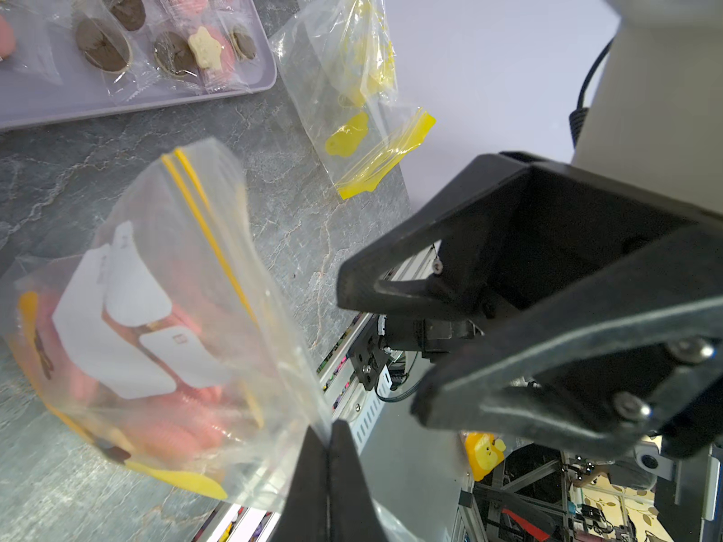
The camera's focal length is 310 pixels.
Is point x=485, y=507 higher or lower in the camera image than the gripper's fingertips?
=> In the camera image, point x=485, y=507 appears lower than the gripper's fingertips.
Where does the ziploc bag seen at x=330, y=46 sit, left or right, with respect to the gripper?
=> Looks like right.
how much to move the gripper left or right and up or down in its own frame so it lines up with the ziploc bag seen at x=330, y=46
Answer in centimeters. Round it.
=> Move the gripper 1 centimeter to the right and 14 centimeters up.
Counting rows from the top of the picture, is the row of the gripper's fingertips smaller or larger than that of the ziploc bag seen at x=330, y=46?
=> The row number is larger for the gripper's fingertips.
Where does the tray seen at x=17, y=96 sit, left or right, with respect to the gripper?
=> Looks like left.
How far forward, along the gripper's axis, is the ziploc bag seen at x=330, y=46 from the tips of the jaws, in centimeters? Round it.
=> 35 centimeters.
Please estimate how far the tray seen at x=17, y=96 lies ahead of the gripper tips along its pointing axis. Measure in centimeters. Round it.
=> Close to 14 centimeters.
